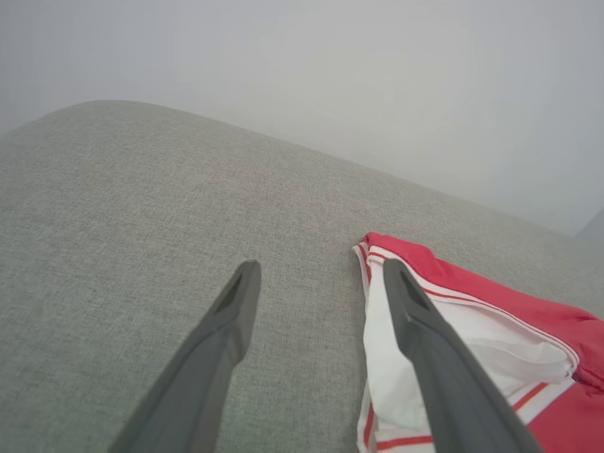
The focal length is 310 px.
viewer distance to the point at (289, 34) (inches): 18.9
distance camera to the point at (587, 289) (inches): 10.4
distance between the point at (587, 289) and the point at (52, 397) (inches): 15.8
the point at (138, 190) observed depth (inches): 9.7
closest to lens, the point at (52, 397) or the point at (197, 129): point at (52, 397)
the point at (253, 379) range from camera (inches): 6.5
